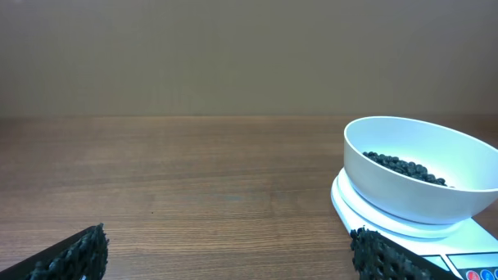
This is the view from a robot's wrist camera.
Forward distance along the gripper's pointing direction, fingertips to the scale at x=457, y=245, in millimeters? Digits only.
135
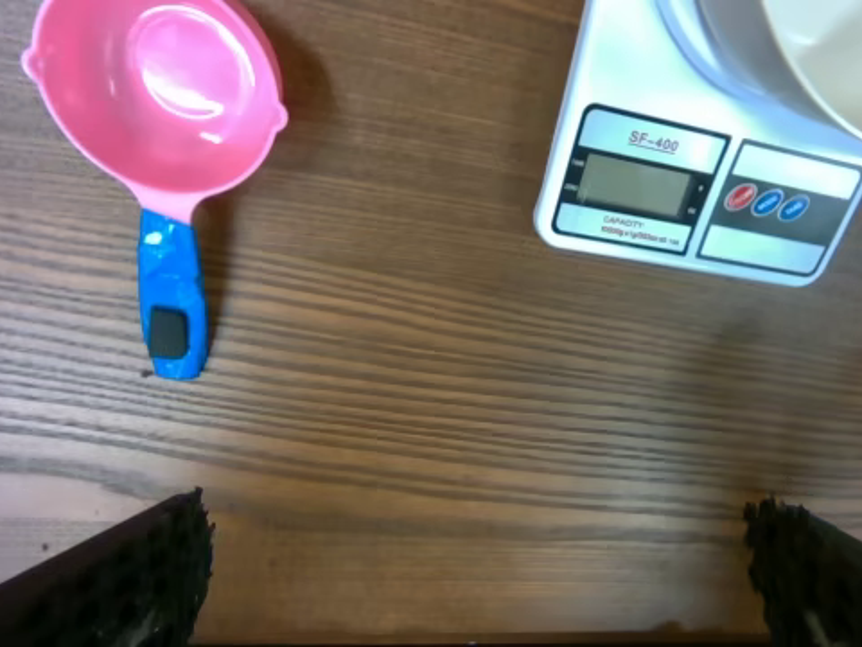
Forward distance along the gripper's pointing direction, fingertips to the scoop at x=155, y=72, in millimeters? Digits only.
161
